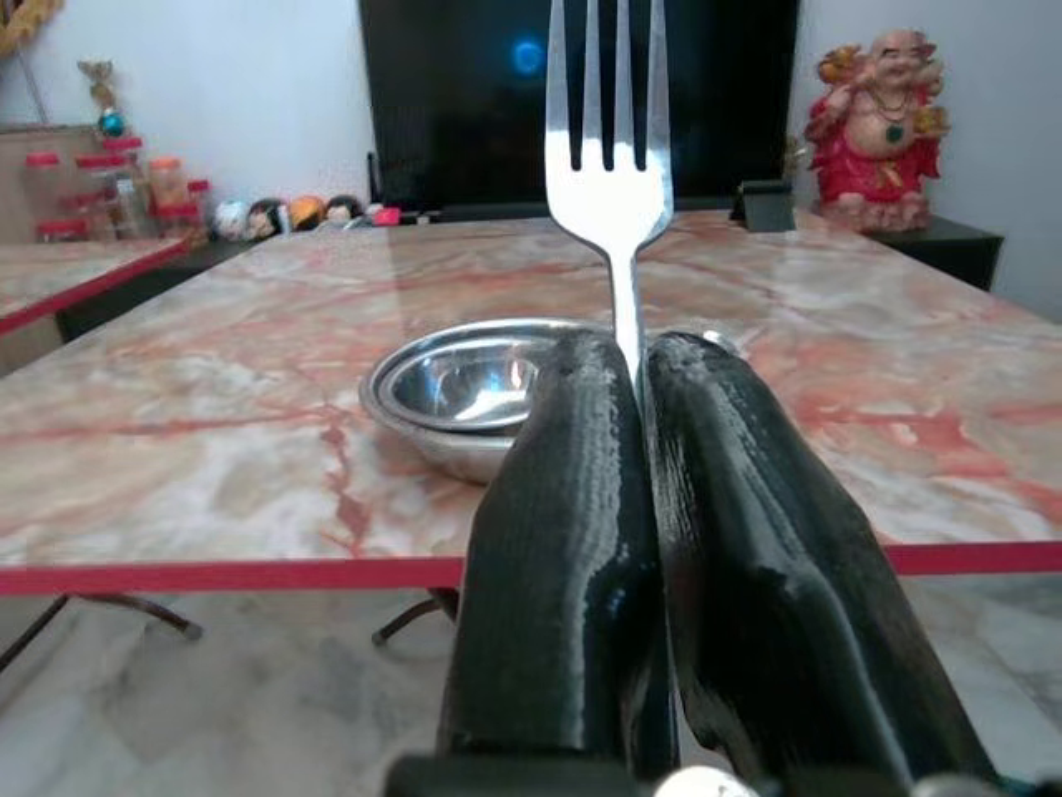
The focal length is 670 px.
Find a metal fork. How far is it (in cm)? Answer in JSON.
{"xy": [614, 208], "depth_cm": 11.4}
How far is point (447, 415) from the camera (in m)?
0.39
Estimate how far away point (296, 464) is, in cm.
38.1
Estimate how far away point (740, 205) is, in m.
0.96
